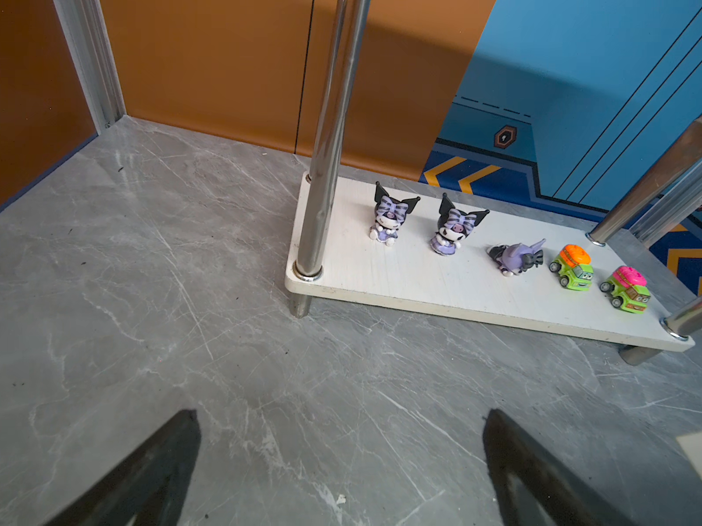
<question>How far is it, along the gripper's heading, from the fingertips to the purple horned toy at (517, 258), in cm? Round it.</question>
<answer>24 cm</answer>
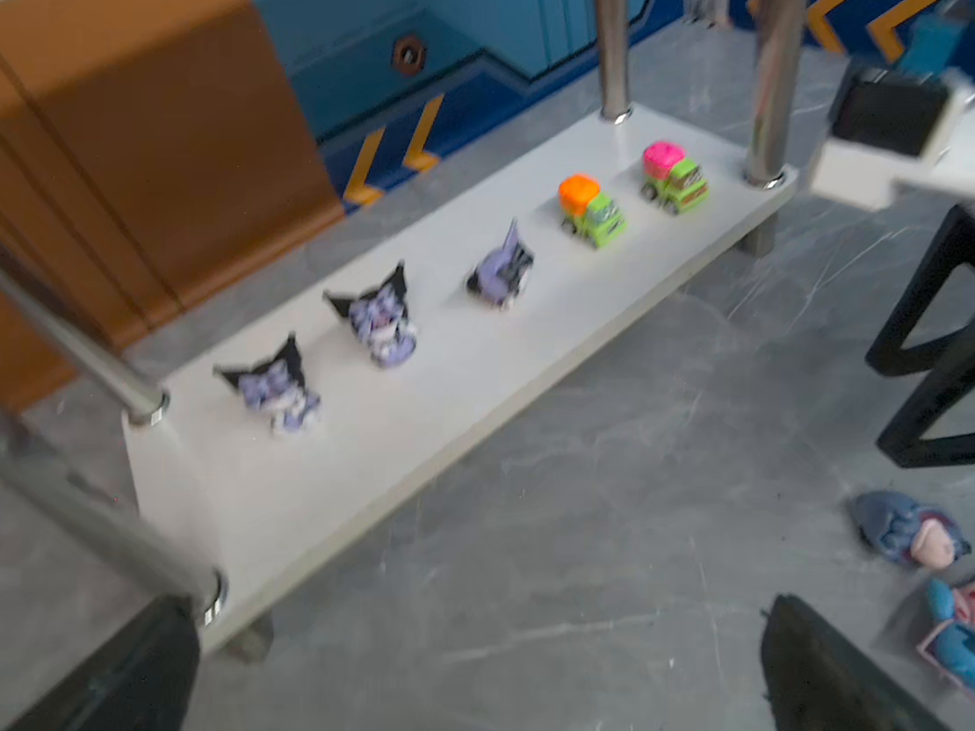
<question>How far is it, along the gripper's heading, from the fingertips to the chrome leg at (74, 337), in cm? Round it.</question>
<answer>25 cm</answer>
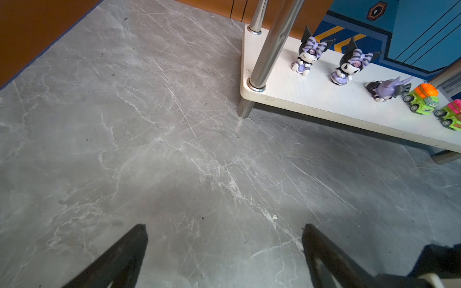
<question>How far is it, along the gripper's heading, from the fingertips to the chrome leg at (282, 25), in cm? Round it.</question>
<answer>15 cm</answer>
